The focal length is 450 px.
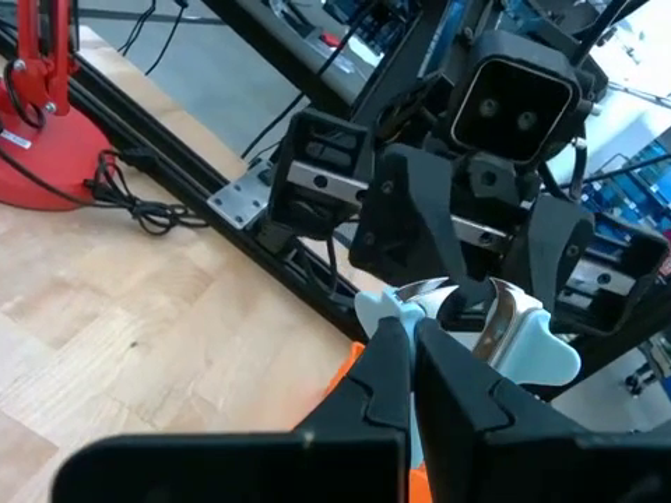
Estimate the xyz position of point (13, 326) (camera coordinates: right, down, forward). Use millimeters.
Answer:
(-219, 51, 320)

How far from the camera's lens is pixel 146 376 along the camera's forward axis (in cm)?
35.4

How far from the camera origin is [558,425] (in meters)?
0.058

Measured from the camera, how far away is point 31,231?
1.246 feet

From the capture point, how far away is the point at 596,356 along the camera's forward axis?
49.6 cm

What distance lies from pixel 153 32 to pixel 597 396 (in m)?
4.361

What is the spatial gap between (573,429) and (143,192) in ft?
1.645

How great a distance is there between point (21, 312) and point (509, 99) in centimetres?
34.5

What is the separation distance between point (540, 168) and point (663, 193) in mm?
5206

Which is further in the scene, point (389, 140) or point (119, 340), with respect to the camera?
point (119, 340)

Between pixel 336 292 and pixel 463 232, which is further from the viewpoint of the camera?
pixel 336 292

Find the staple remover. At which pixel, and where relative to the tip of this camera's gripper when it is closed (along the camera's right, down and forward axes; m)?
(513, 326), offset (0.030, 0.000, 0.008)

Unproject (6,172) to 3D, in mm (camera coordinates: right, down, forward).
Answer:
(-260, -62, 373)

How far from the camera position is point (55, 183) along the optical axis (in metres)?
0.393

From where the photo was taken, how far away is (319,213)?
227mm

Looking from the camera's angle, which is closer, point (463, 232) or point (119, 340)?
point (463, 232)

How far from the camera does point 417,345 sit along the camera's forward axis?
0.091 meters

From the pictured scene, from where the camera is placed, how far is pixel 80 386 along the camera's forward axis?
12.59 inches
